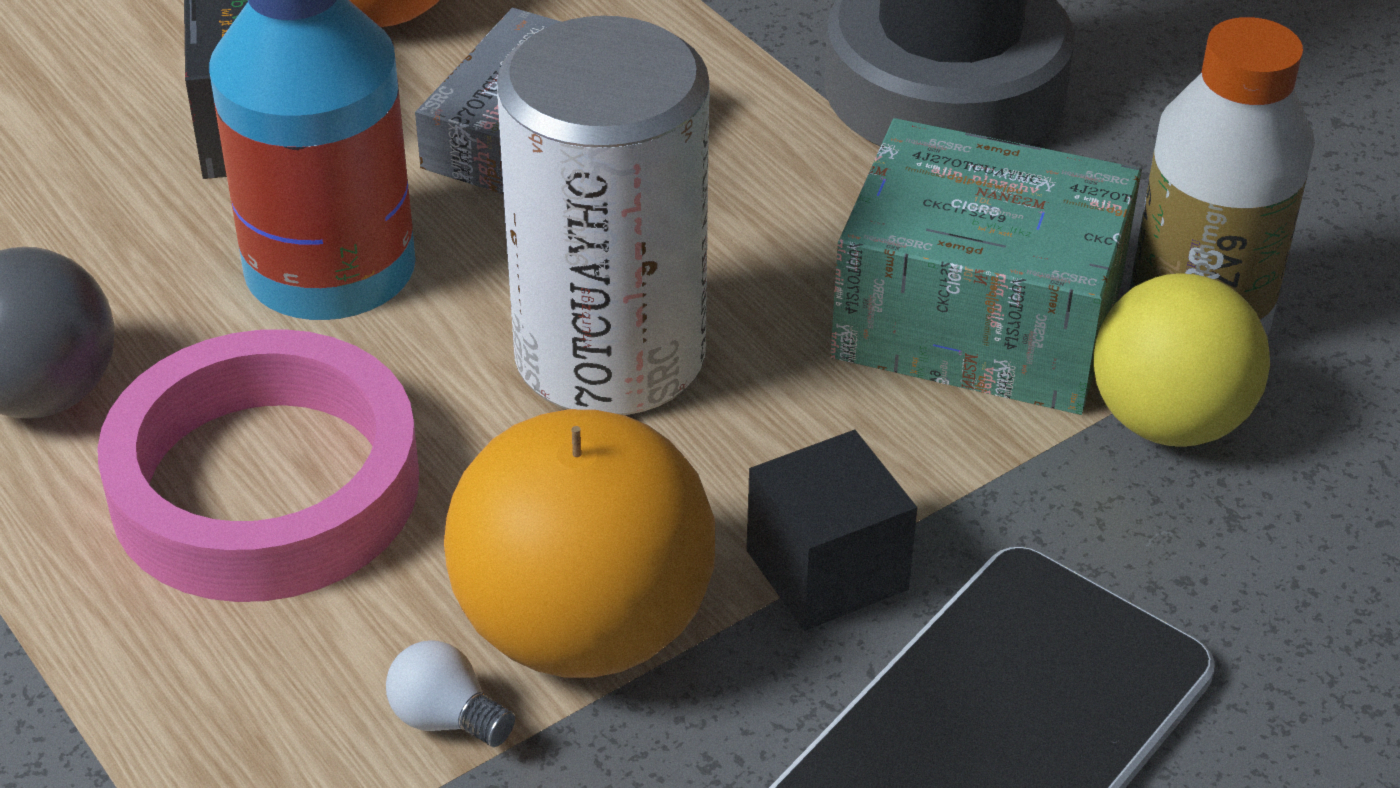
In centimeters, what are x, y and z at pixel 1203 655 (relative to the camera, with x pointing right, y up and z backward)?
(15.2, -7.9, -70.1)

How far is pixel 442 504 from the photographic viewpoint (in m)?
0.755

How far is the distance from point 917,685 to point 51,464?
0.295 meters

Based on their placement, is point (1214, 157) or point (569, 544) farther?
point (1214, 157)

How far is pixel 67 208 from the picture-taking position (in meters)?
0.862

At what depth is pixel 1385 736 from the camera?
2.264ft

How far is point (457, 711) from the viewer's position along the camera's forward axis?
672mm

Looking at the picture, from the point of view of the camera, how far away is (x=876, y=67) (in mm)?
871

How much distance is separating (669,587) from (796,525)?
0.052m

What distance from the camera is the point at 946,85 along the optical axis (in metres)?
0.863

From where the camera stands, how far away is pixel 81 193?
0.868m

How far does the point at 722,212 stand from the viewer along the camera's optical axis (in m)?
0.863

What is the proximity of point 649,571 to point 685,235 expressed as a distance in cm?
13.0

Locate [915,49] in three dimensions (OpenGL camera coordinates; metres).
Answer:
(0.081, 0.129, -0.875)

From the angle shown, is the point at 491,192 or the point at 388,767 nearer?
the point at 388,767

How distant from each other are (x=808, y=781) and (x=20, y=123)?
43.2 centimetres

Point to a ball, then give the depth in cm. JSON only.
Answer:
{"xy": [49, 332], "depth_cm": 74.6}
